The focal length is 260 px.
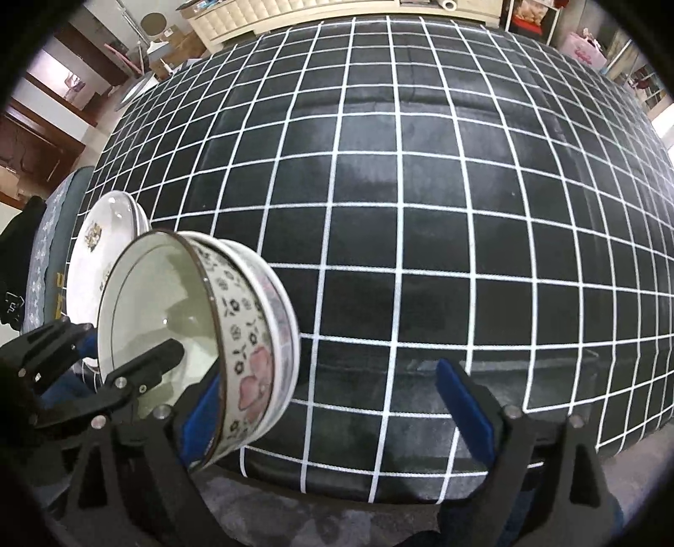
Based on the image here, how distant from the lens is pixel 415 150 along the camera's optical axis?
175mm

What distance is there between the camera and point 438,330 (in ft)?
0.505

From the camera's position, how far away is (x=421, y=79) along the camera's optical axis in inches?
7.34

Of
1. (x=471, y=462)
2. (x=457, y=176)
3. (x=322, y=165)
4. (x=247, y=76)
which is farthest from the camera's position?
(x=247, y=76)

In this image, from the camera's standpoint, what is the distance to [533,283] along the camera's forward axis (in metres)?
0.144

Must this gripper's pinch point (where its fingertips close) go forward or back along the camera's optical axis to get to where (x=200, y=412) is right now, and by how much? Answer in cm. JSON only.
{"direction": "back", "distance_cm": 6.2}

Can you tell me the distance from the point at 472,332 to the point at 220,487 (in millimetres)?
241

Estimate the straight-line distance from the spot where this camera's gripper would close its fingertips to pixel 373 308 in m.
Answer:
0.046

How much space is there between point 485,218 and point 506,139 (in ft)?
0.296

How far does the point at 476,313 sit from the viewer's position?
15.0 cm

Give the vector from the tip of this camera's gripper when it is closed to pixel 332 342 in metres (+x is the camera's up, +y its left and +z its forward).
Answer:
(0.000, 0.005, 0.036)

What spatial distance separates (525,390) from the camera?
0.439ft

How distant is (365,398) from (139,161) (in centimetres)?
40.1

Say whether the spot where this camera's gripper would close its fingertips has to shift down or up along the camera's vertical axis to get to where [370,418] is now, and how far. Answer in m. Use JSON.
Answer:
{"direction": "down", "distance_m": 0.050}

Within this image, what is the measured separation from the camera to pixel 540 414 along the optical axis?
0.127 m

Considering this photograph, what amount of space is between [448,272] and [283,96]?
0.237m

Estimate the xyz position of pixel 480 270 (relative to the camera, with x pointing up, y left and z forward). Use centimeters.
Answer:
(1.1, -9.4, 15.4)

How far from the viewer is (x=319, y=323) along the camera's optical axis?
0.553 feet

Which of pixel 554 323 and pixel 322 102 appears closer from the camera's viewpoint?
pixel 554 323

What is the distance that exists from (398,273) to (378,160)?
0.295 feet

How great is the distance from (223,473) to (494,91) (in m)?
0.444

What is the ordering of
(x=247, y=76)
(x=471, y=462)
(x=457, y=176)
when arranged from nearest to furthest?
1. (x=471, y=462)
2. (x=457, y=176)
3. (x=247, y=76)

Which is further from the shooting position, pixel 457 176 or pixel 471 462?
pixel 457 176

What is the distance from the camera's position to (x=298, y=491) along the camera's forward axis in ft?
0.491

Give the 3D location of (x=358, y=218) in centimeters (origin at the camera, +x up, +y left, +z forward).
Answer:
(4.7, -1.4, 17.5)

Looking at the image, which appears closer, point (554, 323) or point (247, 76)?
point (554, 323)

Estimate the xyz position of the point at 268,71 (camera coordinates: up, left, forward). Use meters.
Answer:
(0.266, 0.087, 0.228)
